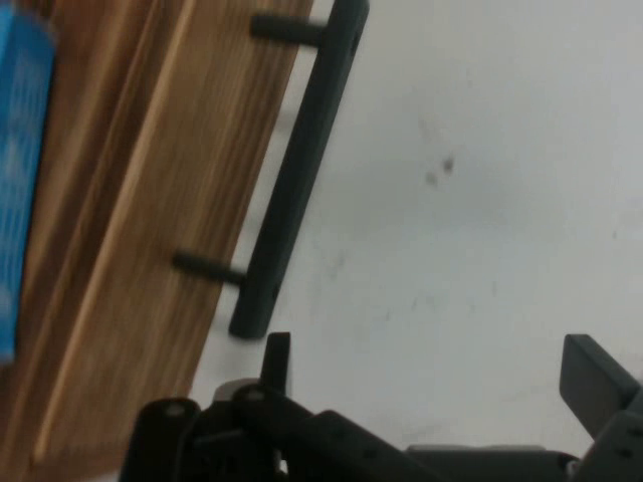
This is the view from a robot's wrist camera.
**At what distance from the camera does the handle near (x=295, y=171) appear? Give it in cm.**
29.4

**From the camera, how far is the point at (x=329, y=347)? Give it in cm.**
35.1

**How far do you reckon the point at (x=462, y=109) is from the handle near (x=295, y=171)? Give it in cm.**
11.7

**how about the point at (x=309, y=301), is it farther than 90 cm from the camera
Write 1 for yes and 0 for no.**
0

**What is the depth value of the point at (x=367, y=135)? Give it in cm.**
36.3

